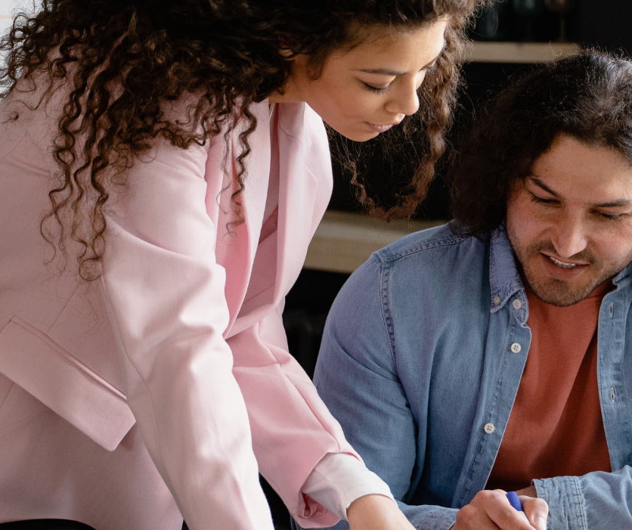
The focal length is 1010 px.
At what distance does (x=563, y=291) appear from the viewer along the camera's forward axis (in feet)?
5.16

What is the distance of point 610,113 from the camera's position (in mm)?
1544

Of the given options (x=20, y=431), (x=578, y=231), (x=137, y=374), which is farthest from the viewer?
(x=578, y=231)

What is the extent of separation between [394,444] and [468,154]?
530mm

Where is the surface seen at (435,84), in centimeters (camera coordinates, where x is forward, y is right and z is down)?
(130, 15, -23)

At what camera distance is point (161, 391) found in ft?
2.97

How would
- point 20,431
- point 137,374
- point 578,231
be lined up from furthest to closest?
1. point 578,231
2. point 20,431
3. point 137,374

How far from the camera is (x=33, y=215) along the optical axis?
3.42 feet

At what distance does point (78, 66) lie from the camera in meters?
1.00

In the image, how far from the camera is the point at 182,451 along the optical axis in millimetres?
887

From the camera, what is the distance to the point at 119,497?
1206 millimetres

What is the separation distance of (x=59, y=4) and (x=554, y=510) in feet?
2.80

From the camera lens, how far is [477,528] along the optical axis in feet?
3.93

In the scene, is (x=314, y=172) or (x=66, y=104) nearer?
(x=66, y=104)

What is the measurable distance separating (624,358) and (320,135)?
0.60m

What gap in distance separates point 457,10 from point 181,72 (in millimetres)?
287

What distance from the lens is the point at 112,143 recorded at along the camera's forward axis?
0.94 m

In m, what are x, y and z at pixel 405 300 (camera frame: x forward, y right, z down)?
(1.57, 0.14, 0.06)

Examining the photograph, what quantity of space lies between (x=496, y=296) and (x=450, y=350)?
11cm

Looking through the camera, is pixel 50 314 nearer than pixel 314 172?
Yes

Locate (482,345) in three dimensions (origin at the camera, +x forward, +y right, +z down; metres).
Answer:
(1.55, 0.25, 0.12)

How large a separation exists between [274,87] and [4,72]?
1.03 ft

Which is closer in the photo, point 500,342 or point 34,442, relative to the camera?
point 34,442
